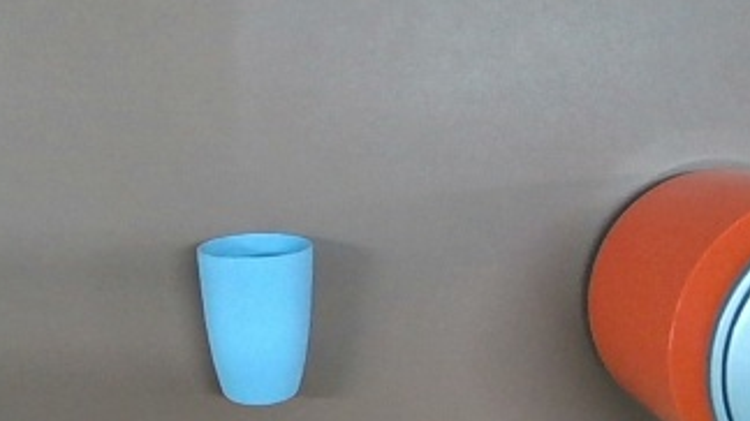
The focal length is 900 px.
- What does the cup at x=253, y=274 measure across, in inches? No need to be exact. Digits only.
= 3
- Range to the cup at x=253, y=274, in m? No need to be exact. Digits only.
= 0.58
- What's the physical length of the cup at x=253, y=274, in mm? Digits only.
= 120
